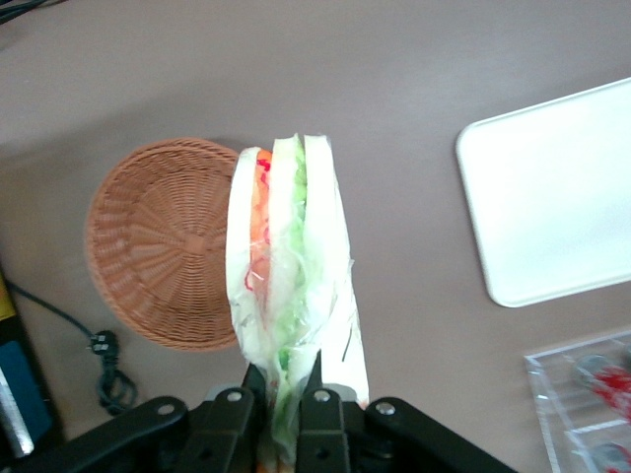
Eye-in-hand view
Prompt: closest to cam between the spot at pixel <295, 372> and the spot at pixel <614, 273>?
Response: The spot at pixel <295, 372>.

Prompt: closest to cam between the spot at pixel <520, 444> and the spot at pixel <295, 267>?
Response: The spot at pixel <295, 267>.

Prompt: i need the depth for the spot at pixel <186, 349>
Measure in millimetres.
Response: 539 mm.

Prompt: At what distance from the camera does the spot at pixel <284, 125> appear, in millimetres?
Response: 536 mm.

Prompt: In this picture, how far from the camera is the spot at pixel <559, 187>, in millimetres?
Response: 517 mm.

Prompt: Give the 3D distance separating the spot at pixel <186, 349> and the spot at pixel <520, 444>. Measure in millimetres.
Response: 522 mm.

